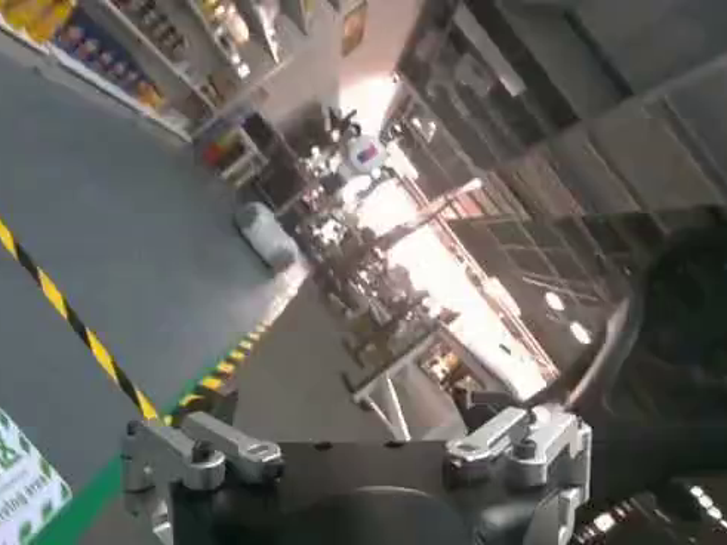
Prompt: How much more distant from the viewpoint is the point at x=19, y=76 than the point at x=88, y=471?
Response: Roughly 1.09 m.

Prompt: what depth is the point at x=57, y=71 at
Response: It's about 2.29 m away.

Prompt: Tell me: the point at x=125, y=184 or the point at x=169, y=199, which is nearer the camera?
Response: The nearer one is the point at x=125, y=184.

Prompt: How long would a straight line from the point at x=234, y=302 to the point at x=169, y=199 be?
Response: Around 0.77 m, point to point.

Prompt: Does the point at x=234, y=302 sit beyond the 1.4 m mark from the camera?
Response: Yes

